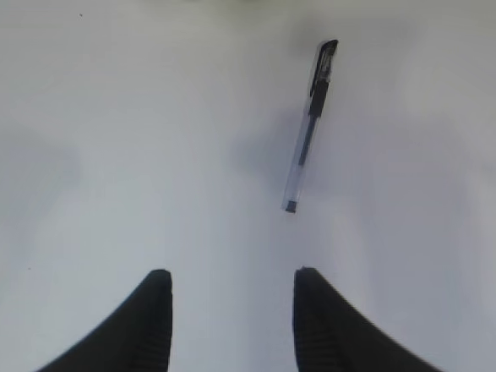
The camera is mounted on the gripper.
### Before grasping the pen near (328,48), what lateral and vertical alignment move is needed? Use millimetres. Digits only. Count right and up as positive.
(+82, +57)

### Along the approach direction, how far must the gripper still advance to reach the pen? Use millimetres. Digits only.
268

